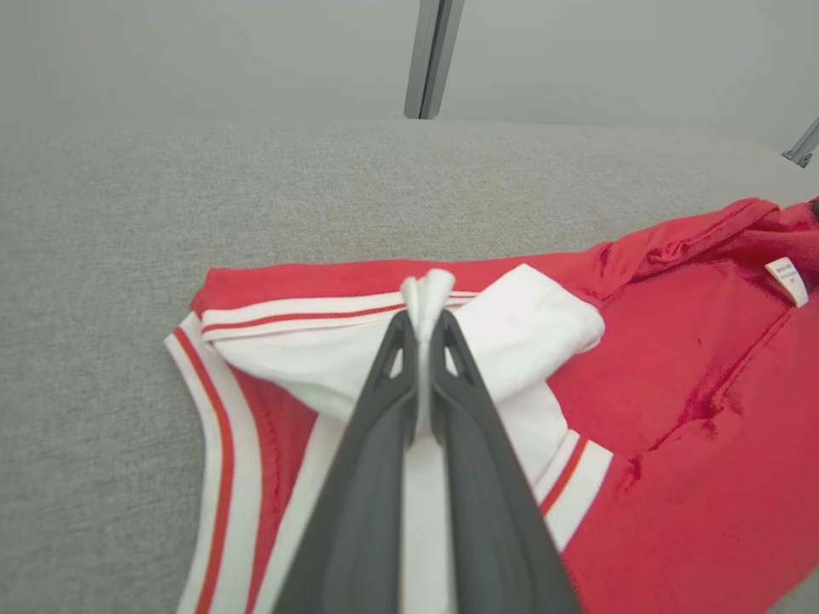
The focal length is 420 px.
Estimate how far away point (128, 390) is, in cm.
15.6
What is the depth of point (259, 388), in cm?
15.6
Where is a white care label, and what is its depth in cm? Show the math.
Location: (782, 271)
Edges: (774, 260), (807, 300)
Size in pixels = sqrt((807 - 774)^2 + (300 - 260)^2) = 52 px
Actual size: about 3.2 cm
Depth = focal length * actual size / size in pixels = 420 * 3.2 / 52 = 25.8 cm
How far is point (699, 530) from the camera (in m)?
0.153
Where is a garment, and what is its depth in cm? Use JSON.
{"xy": [767, 406], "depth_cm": 19.3}
